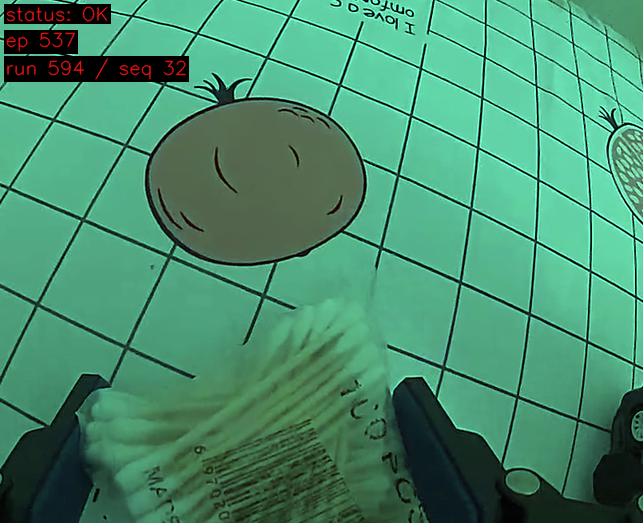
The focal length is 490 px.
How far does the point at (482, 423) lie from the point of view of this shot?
14.1 centimeters or so.
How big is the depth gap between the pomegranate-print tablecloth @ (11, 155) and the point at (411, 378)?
About 2.6 centimeters.
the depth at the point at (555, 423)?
It's 14.7 centimeters away.
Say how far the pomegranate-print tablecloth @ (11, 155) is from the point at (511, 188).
My estimate is 17.9 centimeters.
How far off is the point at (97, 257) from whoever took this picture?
I'd say 13.1 centimeters.
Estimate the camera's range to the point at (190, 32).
The point at (190, 32) sits about 17.1 centimeters away.
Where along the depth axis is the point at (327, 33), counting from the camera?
Depth: 18.7 centimeters.
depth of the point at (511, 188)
I'd say 17.8 centimeters.
